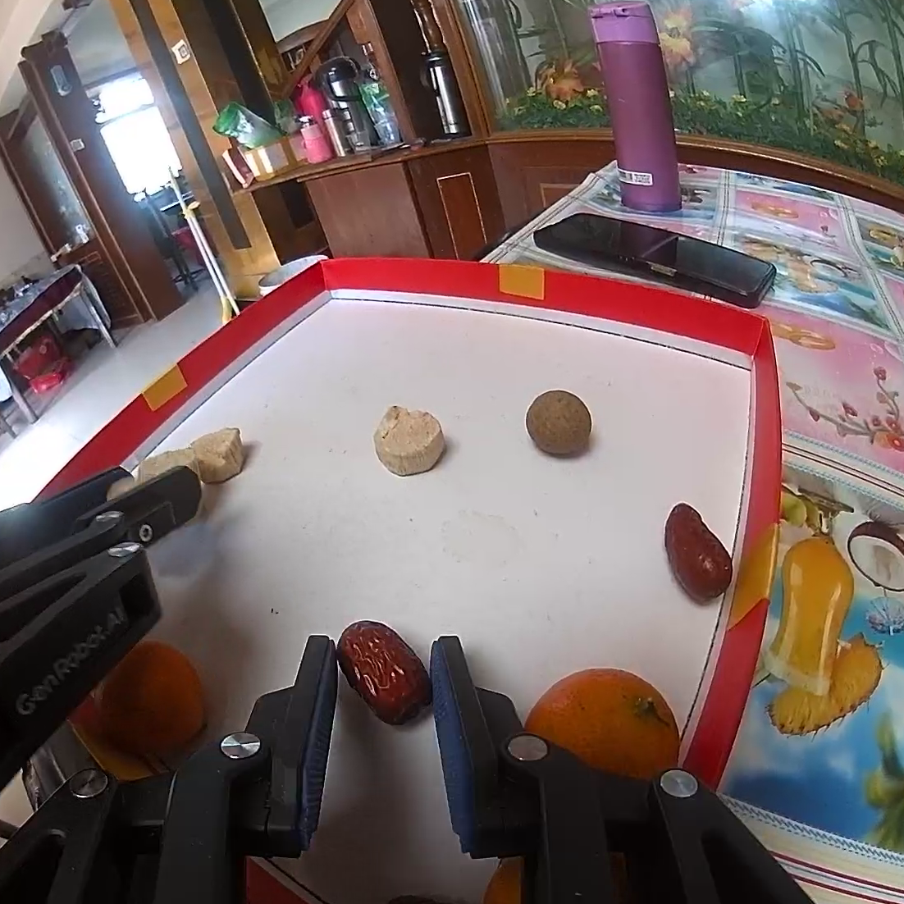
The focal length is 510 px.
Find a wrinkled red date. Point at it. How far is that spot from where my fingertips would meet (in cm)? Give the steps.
Where the fingertips would meet: at (381, 659), depth: about 12.9 cm
Wrinkled red date: at (379, 663), depth: about 11.8 cm
Ahead = object depth - fingertip depth = 11.8 - 12.9 = -1.1 cm
Right of the fingertips: about -0.1 cm
Down from the fingertips: about -0.2 cm
Straight-line distance = sqrt(ahead^2 + right^2 + down^2) = sqrt((-1.1)^2 + (-0.1)^2 + (-0.2)^2) = 1.1 cm
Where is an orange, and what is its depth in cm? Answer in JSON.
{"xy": [602, 715], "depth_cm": 8.4}
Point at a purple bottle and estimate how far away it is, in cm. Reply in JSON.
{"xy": [638, 130], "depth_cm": 30.6}
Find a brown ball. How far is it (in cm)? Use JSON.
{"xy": [556, 415], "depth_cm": 15.8}
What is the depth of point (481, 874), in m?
0.092
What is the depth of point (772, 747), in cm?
9.0
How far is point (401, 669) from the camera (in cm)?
11.7
